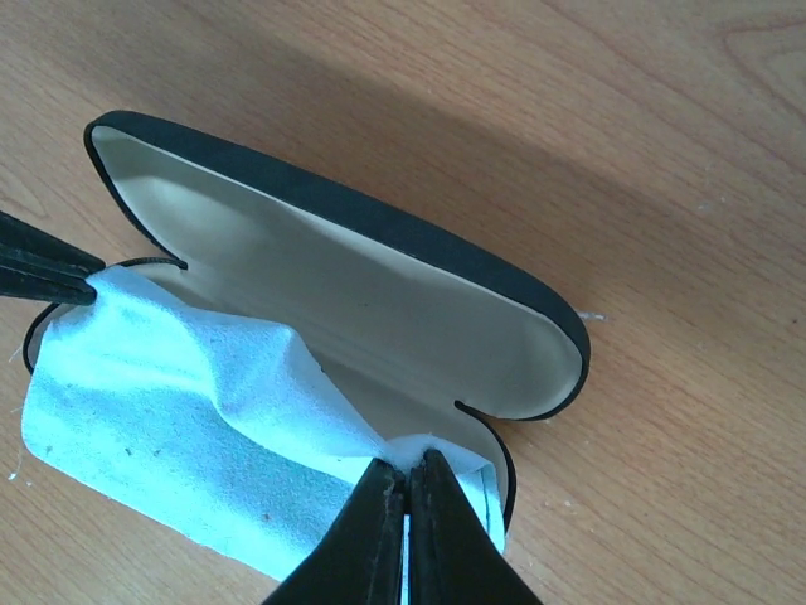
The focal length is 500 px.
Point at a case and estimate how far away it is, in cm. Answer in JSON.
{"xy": [435, 334], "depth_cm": 15.9}
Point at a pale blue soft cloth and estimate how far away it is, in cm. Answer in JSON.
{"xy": [199, 416], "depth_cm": 13.6}
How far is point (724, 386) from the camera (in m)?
0.14
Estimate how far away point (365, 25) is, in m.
0.17
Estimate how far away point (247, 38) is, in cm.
17.9
